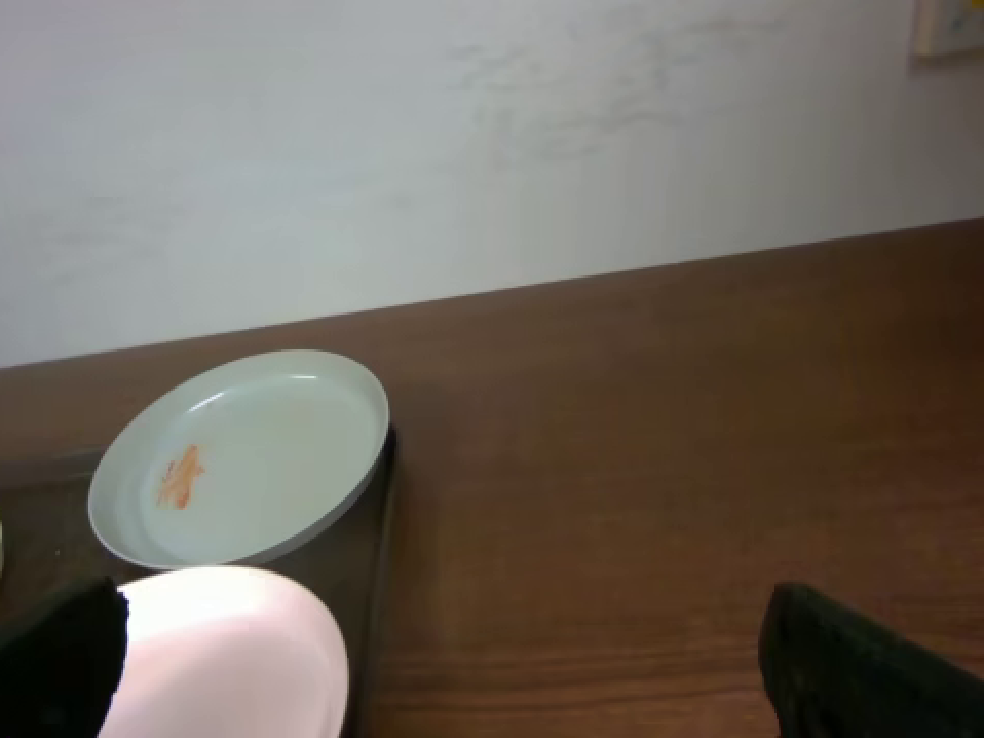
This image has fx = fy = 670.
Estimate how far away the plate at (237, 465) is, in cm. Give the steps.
Physical size: about 18.5 cm
Edge pixels: (99, 535), (383, 393)
Size in pixels = sqrt((383 - 99)^2 + (535 - 393)^2) = 318 px
Depth = focal length * physical size / size in pixels = 670 * 18.5 / 318 = 39.0 cm
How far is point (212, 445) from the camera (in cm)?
44.6
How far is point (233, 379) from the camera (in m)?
0.483
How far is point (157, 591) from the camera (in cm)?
32.6
